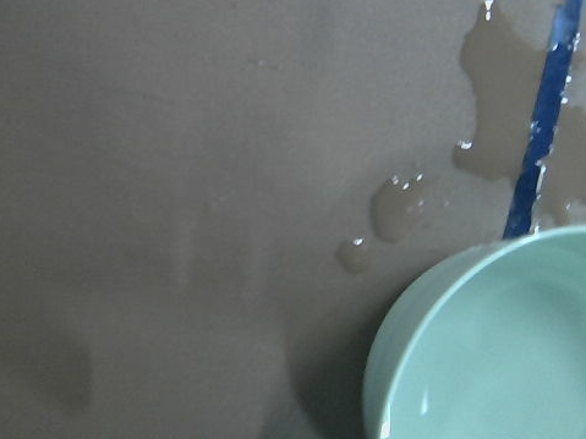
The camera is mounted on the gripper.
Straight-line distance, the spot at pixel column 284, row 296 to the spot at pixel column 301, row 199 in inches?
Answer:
1.3 inches
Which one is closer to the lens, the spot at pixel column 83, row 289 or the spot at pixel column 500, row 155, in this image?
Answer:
the spot at pixel column 83, row 289
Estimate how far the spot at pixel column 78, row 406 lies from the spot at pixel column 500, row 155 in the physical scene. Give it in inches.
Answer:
6.5 inches
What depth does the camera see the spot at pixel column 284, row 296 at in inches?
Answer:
7.5 inches
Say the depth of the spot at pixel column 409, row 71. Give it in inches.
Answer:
7.6 inches
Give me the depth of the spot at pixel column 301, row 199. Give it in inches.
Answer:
7.5 inches
